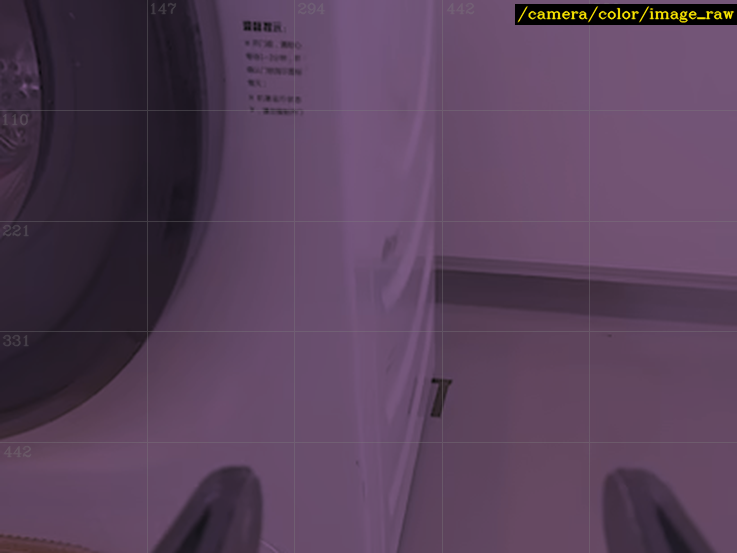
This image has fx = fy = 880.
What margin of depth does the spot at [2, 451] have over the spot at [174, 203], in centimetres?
13.9 centimeters.

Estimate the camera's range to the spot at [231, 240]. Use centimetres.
51.1 centimeters.

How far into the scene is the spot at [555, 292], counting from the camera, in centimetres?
126.3 centimeters.

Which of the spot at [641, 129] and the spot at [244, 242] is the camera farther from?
The spot at [641, 129].

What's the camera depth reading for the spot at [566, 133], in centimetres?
105.9 centimeters.

